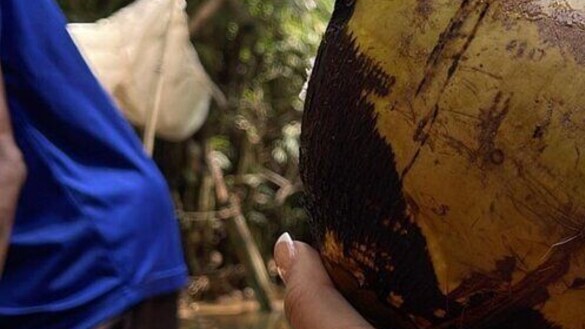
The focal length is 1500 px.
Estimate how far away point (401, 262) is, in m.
1.278
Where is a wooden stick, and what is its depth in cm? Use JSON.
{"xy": [164, 57], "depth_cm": 389.7}
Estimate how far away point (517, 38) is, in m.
1.227
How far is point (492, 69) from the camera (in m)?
1.224
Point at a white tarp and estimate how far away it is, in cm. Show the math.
Position in the image: (142, 63)
Edges: (114, 13), (196, 129)
Span in the image = √((196 - 114)² + (129 - 13)²) = 142 px
Physical span ≈ 37.1 cm
Distance from the camera = focal length · physical span / span in the image = 1500 · 37.1 / 142 = 391.9 cm
